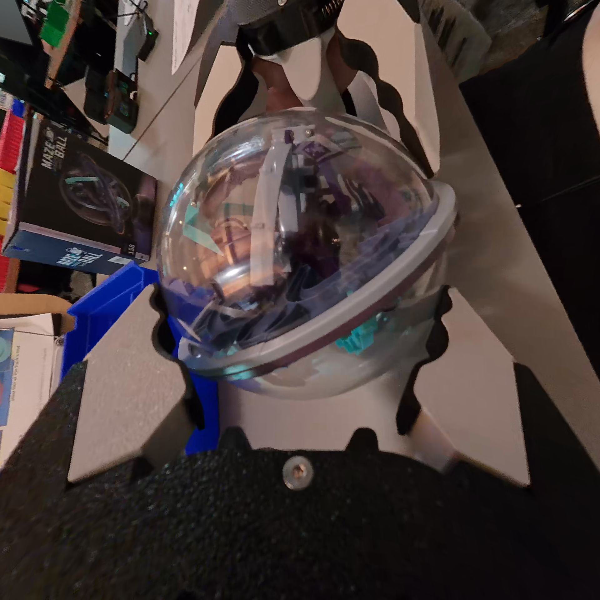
### depth from camera for the spot at <170, 478>
Answer in mm.
The scene depth at the spot at <170, 478> is 49 millimeters.

### Quick one: depth of the spot at <23, 67> (mm)?
From the lens, the spot at <23, 67> is about 2374 millimeters away.

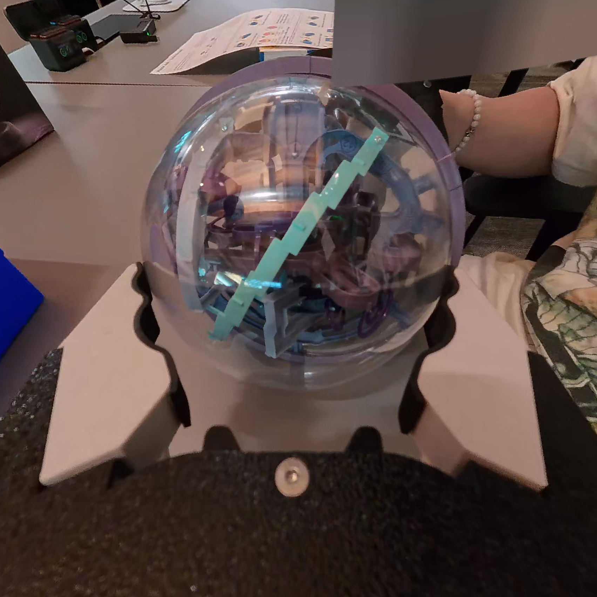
### depth from camera for the spot at <145, 290>
Answer in mm.
The scene depth at the spot at <145, 290> is 116 millimeters.

### Quick one: depth of the spot at <311, 325> (mm)?
From the lens, the spot at <311, 325> is about 113 millimeters away.

